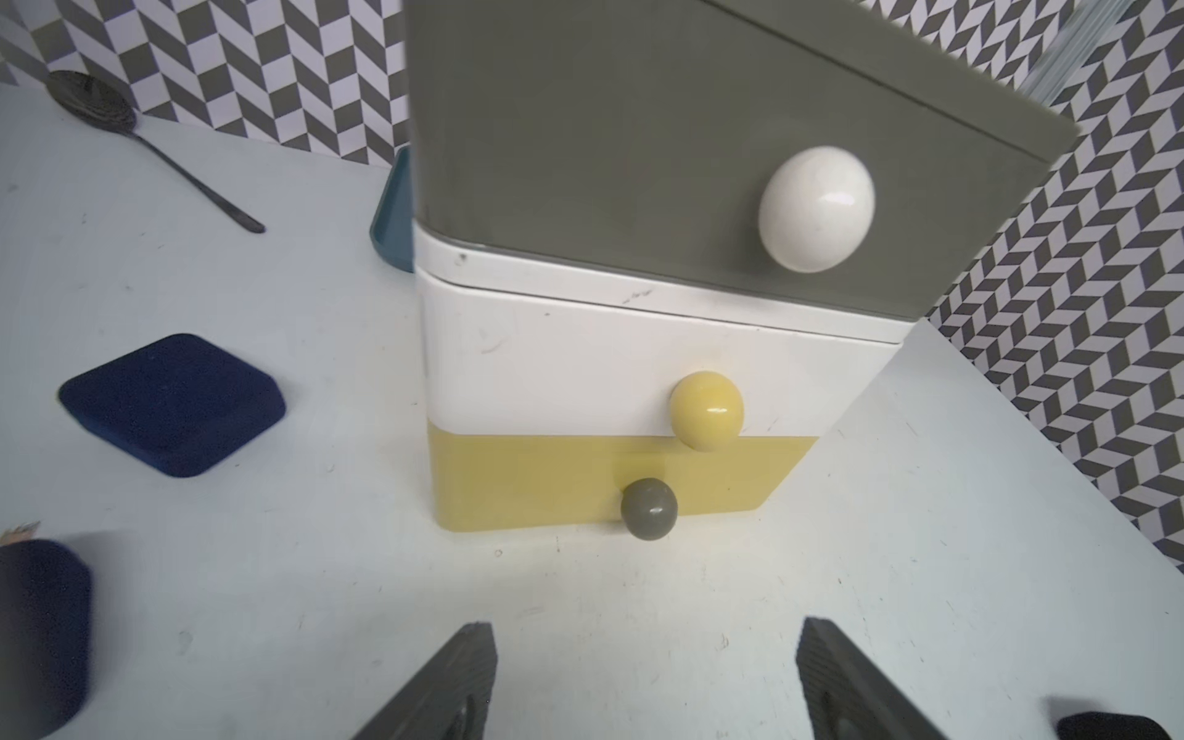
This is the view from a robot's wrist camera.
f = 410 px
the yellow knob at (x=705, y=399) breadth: 0.03 m
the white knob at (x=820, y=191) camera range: 0.11 m
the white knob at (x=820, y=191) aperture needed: 0.03 m
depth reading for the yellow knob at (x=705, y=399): 0.16 m
